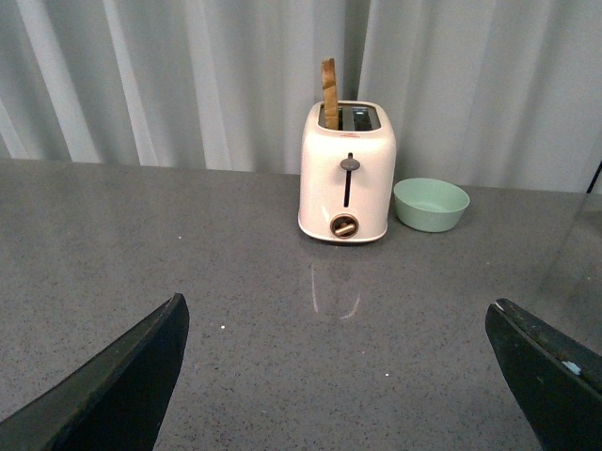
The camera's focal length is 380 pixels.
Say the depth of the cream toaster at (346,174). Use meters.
0.480 m
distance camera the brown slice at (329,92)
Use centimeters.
52.3 cm
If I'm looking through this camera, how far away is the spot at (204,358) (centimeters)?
38.3 cm
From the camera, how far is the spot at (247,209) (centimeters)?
65.9 cm
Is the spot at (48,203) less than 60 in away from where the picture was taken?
yes
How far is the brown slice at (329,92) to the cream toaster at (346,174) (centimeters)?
13.0 cm
